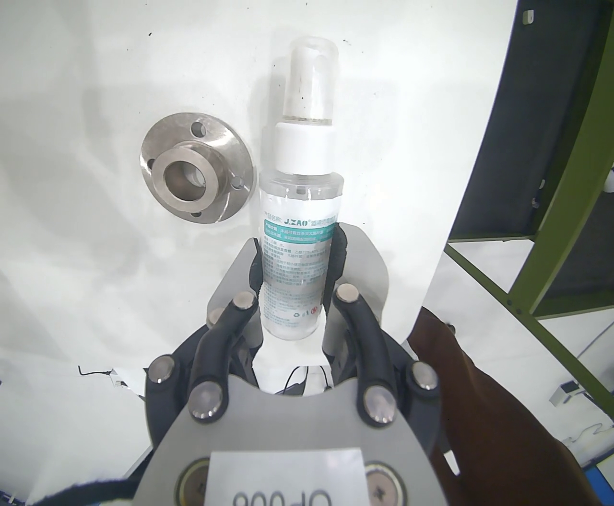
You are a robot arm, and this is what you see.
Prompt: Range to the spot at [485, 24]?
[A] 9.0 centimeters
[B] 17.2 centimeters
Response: A

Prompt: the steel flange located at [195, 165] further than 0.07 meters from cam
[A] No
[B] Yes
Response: B

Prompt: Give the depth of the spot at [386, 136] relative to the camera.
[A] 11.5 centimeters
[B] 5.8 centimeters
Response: A

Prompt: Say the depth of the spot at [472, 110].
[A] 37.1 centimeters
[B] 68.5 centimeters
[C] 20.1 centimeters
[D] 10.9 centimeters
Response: D

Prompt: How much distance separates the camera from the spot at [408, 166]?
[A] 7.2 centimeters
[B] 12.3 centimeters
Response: B

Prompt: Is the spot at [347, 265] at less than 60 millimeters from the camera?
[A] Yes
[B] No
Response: B

